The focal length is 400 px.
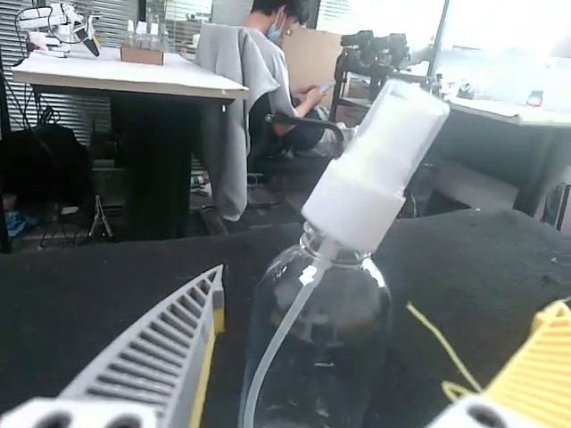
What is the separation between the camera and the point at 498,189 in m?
1.963

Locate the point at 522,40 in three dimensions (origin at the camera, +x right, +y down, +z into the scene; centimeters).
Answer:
(135.4, -91.8, 221.3)

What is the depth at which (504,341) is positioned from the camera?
0.257m

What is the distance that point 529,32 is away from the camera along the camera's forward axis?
2183 mm

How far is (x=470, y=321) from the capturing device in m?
0.273

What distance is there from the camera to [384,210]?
115 mm

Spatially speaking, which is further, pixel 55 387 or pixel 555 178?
pixel 555 178

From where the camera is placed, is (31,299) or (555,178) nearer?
(31,299)

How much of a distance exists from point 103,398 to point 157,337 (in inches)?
0.70

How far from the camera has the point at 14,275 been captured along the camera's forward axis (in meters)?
0.256

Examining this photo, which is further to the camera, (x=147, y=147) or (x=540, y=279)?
(x=147, y=147)

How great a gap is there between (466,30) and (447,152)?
994 mm

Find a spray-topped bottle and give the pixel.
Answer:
(319,333)

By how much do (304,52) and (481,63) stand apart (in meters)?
1.026

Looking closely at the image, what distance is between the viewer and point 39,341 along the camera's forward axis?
0.210 meters

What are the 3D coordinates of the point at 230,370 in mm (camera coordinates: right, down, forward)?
(-23, 85, 213)

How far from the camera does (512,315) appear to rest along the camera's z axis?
285mm

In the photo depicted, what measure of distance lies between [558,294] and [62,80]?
119.4 cm
